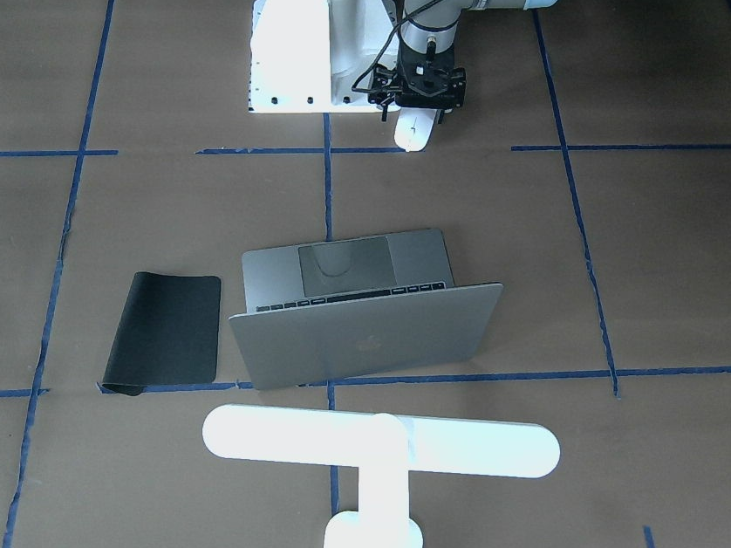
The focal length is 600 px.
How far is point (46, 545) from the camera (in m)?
0.736
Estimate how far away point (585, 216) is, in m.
0.968
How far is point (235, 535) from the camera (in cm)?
75.2
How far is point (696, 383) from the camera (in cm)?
85.5
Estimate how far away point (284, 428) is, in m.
0.466
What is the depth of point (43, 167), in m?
0.963
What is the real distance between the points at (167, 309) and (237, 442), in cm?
46.0
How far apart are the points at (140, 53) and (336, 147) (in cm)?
40.0
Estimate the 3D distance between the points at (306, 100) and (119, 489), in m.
0.667
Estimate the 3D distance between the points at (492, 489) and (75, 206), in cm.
74.4
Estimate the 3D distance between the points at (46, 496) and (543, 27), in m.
1.122
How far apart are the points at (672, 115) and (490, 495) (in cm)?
75.1
